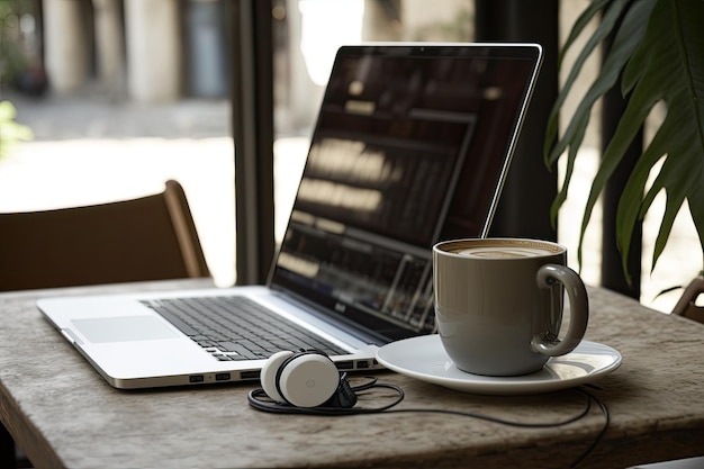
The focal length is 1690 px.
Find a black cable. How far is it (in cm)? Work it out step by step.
Position in the image: (399, 391)
Opposite edges: (247, 398), (608, 422)
Size in pixels = √((608 - 247)² + (422 - 398)²) = 362 px
Real size ≈ 21.0 cm
Distance from the camera = focal length × real size / size in pixels = 1690 × 21.0 / 362 = 98.0 cm
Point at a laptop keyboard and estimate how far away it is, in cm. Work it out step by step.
Position in the image: (237, 327)
Opposite edges: (145, 303), (345, 352)
Size in pixels = √((345 - 145)² + (352 - 303)²) = 206 px
Real size ≈ 14.4 cm
Distance from the camera = focal length × real size / size in pixels = 1690 × 14.4 / 206 = 118.1 cm
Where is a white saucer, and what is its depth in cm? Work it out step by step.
Position in the image: (539, 381)
Opposite edges: (377, 359), (615, 368)
Size in pixels = √((615 - 377)² + (368 - 359)²) = 238 px
Real size ≈ 14.3 cm
Distance from the camera = focal length × real size / size in pixels = 1690 × 14.3 / 238 = 101.5 cm
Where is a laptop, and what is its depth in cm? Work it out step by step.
Position in the image: (341, 225)
Opposite edges: (118, 387), (540, 60)
Size in pixels = √((540 - 118)² + (387 - 60)²) = 534 px
Real size ≈ 37.6 cm
Distance from the camera = focal length × real size / size in pixels = 1690 × 37.6 / 534 = 119.0 cm
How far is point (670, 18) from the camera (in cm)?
125.3
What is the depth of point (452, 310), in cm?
98.9
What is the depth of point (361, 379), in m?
1.038
